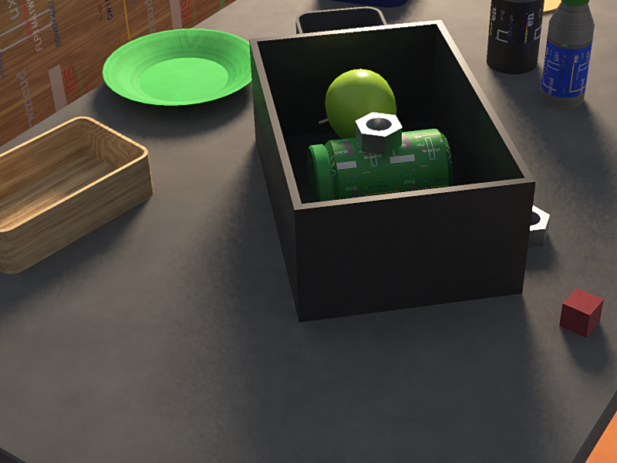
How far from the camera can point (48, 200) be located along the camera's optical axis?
110.1 cm

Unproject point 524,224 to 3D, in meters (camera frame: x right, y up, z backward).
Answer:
(0.182, 0.006, -0.927)

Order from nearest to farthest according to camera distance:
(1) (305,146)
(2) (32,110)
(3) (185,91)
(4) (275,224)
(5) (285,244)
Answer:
1. (5) (285,244)
2. (4) (275,224)
3. (1) (305,146)
4. (3) (185,91)
5. (2) (32,110)

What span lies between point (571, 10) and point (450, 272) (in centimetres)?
37.7

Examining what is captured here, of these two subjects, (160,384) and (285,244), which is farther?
(285,244)

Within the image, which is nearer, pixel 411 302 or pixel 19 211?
pixel 411 302

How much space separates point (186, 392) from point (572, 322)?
328mm

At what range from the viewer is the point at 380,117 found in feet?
3.398

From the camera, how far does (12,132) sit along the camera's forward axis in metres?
1.373

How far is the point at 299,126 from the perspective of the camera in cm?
117.9

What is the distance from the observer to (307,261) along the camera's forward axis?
912 mm

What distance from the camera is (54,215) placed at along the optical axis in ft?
3.342

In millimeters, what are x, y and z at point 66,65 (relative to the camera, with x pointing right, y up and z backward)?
(-310, 212, -1415)

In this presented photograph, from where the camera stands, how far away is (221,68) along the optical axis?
130.8 centimetres

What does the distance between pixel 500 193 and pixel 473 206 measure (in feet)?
0.080

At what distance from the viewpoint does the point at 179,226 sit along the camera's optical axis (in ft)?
3.497

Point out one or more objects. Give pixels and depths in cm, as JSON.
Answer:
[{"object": "nut", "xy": [379, 133], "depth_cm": 101.2}, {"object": "plate", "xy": [180, 67], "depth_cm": 131.2}]

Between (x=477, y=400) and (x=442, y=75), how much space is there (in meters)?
0.394
